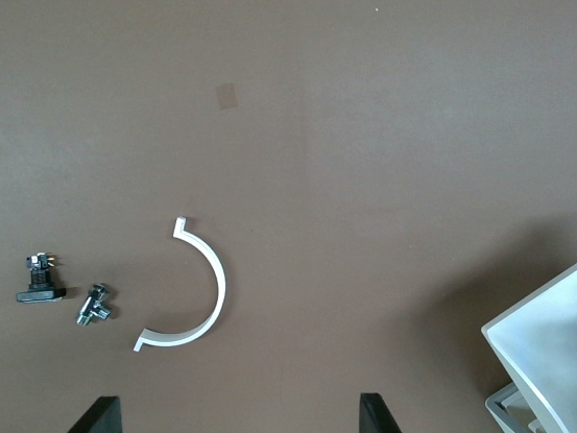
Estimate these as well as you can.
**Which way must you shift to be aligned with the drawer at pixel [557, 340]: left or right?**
Right.

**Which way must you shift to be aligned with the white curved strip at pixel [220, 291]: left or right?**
Left.

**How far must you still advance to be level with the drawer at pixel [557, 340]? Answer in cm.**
26.5 centimeters or so.

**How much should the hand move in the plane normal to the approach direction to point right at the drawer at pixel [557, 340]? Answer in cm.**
Move 32.3 centimeters right and 5.8 centimeters down.

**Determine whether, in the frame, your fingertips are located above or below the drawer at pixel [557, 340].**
The fingertips appear below the drawer at pixel [557, 340] in the frame.

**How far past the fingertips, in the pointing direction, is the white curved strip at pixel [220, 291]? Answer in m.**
0.390 meters along the approach axis.

